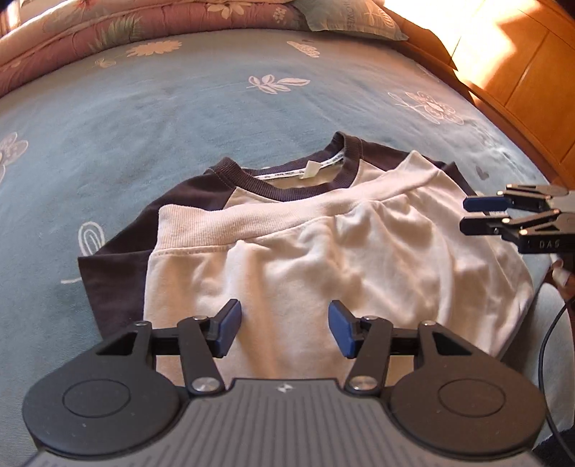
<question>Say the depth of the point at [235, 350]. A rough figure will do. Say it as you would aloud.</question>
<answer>Sixteen centimetres</answer>
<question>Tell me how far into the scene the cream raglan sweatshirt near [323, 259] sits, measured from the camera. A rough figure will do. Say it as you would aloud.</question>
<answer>Twenty centimetres</answer>
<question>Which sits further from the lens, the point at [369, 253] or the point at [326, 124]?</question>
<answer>The point at [326, 124]</answer>
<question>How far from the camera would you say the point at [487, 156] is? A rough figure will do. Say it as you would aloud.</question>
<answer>Forty-three centimetres</answer>
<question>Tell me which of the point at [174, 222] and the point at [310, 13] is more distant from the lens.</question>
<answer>The point at [310, 13]</answer>
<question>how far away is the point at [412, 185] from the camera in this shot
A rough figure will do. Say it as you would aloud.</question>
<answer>Twenty-eight centimetres</answer>
